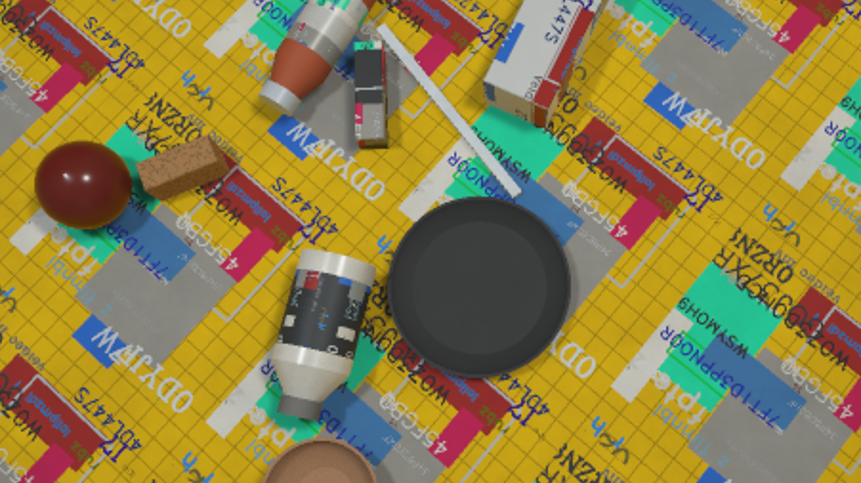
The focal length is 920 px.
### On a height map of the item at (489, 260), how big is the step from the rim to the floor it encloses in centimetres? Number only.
0.9

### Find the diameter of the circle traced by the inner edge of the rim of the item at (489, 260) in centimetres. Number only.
13.4

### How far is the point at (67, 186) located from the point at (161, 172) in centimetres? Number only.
6.5

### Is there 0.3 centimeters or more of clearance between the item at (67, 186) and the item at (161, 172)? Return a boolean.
true

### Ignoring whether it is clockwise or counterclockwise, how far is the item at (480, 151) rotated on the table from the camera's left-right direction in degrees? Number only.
53

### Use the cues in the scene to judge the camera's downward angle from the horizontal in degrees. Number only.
77

